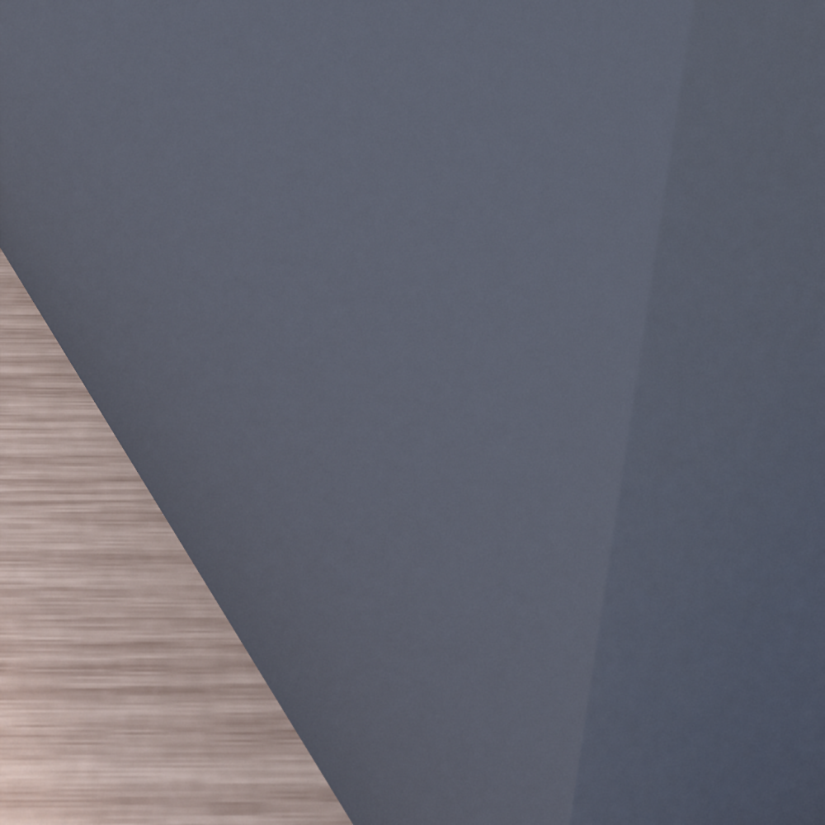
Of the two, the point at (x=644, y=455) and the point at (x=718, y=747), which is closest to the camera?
point at (x=644, y=455)
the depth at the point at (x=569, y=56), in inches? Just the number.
6.9
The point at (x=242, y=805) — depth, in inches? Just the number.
13.2
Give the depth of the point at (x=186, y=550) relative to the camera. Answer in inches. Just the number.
15.1
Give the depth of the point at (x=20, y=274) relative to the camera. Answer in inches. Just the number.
17.9
